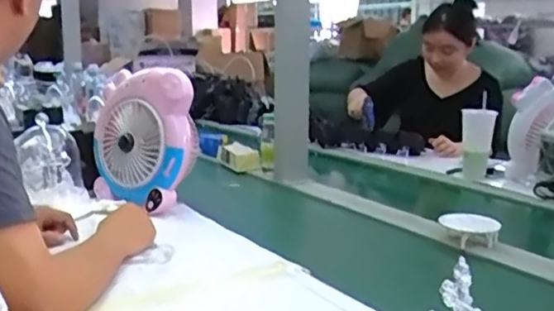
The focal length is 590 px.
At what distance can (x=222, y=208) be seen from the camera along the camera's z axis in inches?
66.78

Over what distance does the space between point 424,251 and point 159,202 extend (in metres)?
0.531

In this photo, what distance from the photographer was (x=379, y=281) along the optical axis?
3.732 feet

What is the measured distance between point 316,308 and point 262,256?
0.654 ft

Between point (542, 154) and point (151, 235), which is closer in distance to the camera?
point (151, 235)

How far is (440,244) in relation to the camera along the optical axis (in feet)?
3.378

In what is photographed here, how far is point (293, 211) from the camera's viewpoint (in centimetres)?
147.9

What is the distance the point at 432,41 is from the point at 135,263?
4.960 feet

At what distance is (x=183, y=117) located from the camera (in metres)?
1.203

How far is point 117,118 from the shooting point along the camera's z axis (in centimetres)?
129.5

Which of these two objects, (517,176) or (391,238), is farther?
(517,176)

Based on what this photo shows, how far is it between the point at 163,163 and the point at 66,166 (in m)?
0.208

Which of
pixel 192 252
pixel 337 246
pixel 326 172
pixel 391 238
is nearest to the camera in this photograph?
pixel 192 252

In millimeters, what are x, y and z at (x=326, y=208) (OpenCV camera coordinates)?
(114, 123, 1362)

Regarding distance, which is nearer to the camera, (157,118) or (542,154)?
(157,118)

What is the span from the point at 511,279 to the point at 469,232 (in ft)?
0.393

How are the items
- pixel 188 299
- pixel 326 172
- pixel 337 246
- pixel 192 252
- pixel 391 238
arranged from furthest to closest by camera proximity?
pixel 326 172 → pixel 337 246 → pixel 391 238 → pixel 192 252 → pixel 188 299

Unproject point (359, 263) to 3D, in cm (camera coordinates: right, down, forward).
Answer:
(16.9, 22.2, 121.0)

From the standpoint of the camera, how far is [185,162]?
1.226 meters

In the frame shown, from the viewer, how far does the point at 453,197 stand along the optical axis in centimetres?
148.4

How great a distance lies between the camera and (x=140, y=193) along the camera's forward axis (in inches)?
48.57

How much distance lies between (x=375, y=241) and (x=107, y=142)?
24.30 inches

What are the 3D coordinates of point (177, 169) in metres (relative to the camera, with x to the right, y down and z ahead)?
(-0.205, 0.028, 1.211)
